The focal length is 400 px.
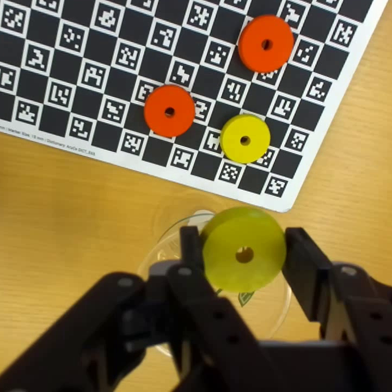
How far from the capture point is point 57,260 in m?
0.33

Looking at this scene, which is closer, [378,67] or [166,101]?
[166,101]

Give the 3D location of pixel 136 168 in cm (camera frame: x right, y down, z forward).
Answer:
(-4.7, -2.1, 31.0)

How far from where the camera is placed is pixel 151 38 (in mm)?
277

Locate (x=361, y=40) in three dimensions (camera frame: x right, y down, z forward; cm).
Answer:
(11.6, -11.0, 29.1)

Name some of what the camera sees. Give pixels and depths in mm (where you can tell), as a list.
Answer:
- board (38, 92): 283 mm
- yellow ring (245, 128)

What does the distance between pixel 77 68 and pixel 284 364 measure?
251 mm

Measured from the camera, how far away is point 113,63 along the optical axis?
0.920 ft

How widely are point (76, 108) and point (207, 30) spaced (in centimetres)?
10.9

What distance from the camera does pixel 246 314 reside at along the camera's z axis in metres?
0.37

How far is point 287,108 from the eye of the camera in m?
0.30

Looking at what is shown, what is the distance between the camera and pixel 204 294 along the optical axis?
112 millimetres

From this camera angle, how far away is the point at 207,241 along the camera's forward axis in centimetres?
16.0

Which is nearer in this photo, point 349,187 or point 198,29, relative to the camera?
point 198,29

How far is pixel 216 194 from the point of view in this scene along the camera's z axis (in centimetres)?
32.8

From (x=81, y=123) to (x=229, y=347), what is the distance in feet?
0.80

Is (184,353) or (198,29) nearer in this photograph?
(184,353)

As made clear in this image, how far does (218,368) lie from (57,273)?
0.950 ft
